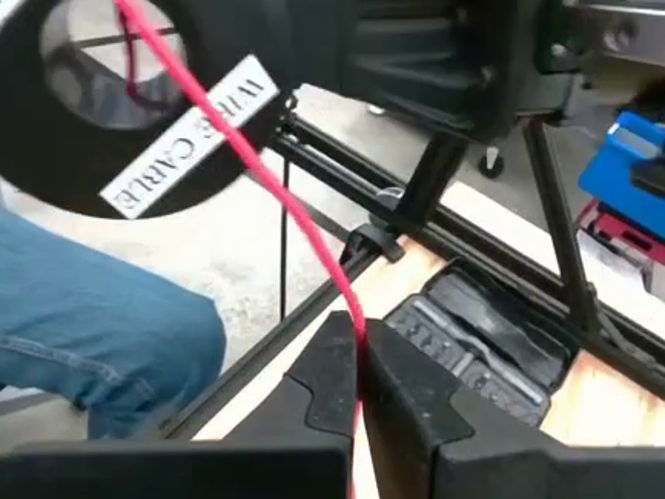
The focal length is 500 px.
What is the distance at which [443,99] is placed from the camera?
0.13 meters

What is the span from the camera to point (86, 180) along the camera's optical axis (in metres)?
0.10

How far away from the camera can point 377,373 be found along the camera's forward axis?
0.08m

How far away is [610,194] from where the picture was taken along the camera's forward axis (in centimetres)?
175.7

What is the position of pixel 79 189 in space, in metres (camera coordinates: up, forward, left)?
(0.013, 0.102, 0.053)

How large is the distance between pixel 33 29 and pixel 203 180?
41 millimetres

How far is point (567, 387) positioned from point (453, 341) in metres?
0.13

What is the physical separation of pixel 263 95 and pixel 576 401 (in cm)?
48.7

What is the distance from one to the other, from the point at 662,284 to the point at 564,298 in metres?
1.65

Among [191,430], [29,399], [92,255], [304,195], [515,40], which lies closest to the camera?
[515,40]

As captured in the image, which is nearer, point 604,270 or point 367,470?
point 367,470

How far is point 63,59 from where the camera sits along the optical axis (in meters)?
0.09

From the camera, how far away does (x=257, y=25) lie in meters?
0.10

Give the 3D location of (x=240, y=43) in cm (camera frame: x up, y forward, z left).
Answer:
(4.0, 9.7, 1.8)

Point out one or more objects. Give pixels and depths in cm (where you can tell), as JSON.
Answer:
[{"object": "labelled flange", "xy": [49, 86], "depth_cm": 9.0}, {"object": "single red strand", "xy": [341, 275]}]

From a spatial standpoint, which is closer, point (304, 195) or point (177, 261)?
point (177, 261)

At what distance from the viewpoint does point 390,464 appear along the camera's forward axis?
7.8 centimetres

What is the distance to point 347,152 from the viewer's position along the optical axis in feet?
2.16
